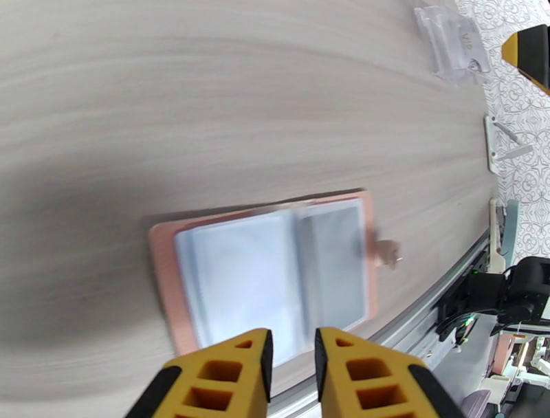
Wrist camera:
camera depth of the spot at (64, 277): 10.2 cm
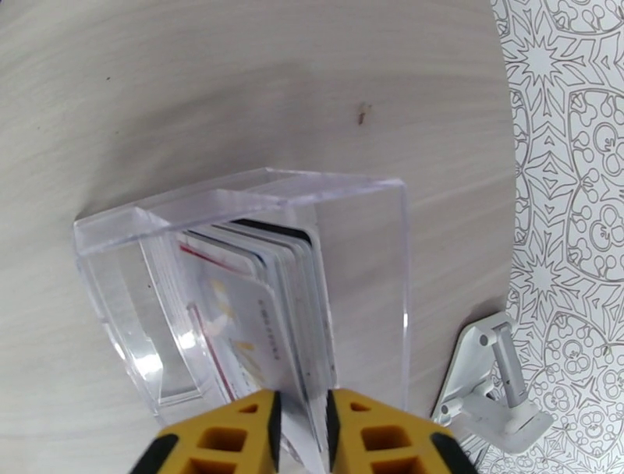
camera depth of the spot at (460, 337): 21.8 cm
